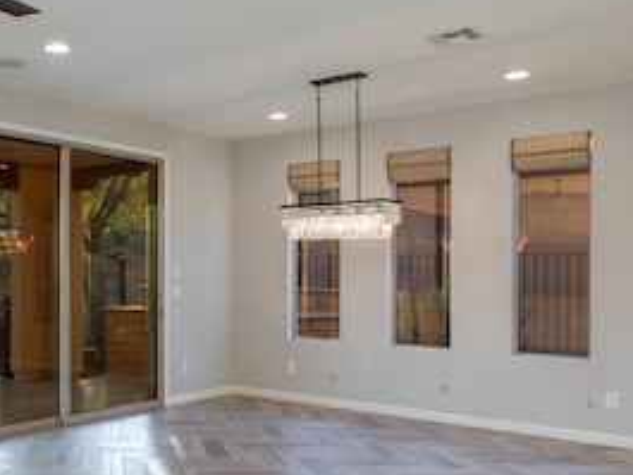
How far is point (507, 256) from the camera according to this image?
21.8 feet

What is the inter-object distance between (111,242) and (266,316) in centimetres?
194

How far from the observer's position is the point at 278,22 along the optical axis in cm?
435

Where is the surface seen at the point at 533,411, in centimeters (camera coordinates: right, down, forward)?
(172, 146, 650)

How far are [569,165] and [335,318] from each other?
2478 millimetres

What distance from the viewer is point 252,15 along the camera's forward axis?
4200 millimetres

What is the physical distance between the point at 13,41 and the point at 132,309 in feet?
10.6

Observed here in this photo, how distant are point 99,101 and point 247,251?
2518 mm

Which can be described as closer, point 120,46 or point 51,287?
point 120,46

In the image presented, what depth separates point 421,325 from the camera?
23.2 feet

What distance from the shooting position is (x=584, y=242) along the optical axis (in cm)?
654

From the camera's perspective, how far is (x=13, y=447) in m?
4.98

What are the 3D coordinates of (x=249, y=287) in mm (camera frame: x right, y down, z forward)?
(-770, 548, 7763)

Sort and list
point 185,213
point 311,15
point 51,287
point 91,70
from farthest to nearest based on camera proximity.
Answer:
point 185,213
point 51,287
point 91,70
point 311,15

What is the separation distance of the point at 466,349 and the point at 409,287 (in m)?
0.78

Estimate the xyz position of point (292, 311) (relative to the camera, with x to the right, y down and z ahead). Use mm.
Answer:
(-302, 777, 7560)

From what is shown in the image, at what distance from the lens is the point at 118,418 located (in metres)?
6.21

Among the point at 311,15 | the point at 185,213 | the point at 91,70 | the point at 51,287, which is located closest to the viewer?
the point at 311,15

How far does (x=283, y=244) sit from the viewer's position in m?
7.58

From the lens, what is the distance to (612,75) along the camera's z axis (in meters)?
6.07

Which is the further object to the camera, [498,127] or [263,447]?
[498,127]

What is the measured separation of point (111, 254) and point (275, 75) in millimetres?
2414

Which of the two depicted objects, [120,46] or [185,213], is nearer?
[120,46]
